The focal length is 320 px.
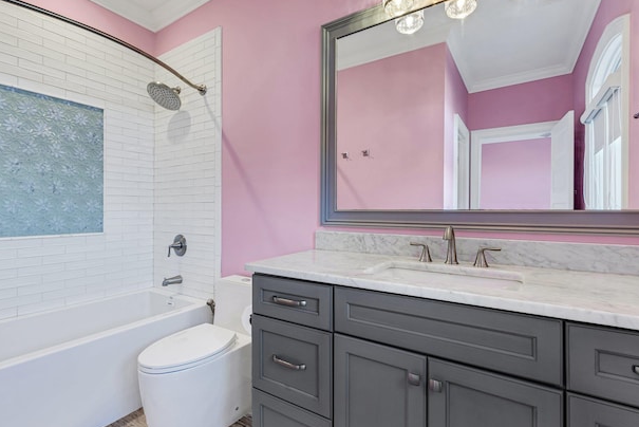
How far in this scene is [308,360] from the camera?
115 centimetres

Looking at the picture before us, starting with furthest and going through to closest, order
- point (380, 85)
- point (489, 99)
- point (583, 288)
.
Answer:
point (380, 85), point (489, 99), point (583, 288)

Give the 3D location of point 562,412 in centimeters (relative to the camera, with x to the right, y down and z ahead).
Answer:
(57, 47, 75)

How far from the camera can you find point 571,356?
2.45ft

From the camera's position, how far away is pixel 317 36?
70.8 inches

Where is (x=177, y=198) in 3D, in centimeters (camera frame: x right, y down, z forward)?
(-112, -12, 249)

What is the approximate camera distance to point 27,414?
141 centimetres

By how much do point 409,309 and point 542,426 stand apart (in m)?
0.40

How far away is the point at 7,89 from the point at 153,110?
0.91 metres

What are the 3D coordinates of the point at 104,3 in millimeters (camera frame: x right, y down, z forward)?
(-1575, -1530, 2313)

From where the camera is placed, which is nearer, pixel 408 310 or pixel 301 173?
pixel 408 310

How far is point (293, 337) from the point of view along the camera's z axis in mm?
1186

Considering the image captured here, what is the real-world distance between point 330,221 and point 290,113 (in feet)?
2.28

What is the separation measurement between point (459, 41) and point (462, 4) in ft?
0.48

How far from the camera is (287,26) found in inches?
75.1

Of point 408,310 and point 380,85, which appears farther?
point 380,85

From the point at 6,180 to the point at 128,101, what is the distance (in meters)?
0.99

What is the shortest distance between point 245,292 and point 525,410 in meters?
1.50

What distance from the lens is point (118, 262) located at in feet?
8.06

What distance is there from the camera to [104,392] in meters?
1.67

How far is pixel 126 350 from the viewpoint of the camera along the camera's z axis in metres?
1.76

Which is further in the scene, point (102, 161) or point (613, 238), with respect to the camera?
point (102, 161)

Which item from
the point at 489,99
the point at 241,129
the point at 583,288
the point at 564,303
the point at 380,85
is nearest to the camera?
the point at 564,303
